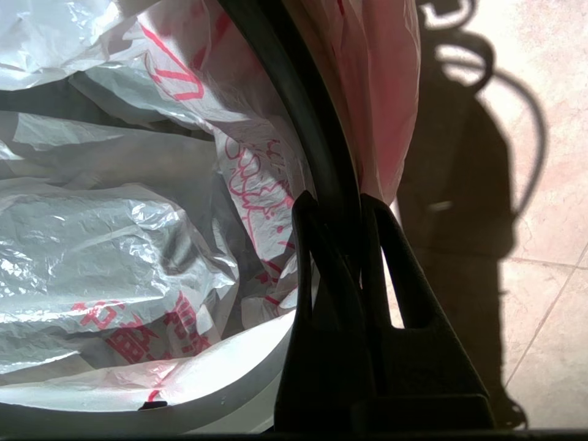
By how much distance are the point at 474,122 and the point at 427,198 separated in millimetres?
90

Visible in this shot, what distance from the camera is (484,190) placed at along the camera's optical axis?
39.5 centimetres

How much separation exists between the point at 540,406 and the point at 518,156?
16.45 inches

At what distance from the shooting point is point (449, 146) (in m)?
0.38

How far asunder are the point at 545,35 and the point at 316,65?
325 millimetres

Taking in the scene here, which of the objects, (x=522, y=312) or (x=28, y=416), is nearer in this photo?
(x=28, y=416)

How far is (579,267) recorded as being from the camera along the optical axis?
0.43m

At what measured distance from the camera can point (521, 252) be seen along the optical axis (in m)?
0.43

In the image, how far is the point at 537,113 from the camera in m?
0.35

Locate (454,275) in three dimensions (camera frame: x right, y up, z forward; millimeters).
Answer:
(191, -66, 458)

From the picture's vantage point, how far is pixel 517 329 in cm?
48.9

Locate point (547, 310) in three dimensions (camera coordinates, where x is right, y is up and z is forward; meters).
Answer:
(0.314, -0.111, 0.466)

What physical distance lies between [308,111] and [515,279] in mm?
452

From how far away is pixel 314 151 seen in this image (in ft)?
0.31

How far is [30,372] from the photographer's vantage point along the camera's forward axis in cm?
20.0

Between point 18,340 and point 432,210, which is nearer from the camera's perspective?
point 18,340

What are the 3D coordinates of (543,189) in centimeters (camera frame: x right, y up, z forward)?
(25.4, 3.2, 38.4)

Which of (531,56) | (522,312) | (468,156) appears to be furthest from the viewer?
(522,312)

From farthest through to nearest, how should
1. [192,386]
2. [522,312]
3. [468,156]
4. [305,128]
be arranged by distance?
[522,312]
[468,156]
[192,386]
[305,128]

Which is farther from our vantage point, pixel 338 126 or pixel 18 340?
pixel 18 340

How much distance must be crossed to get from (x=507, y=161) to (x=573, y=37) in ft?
0.38

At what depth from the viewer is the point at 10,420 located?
18.7 centimetres

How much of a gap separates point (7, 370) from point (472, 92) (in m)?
0.38
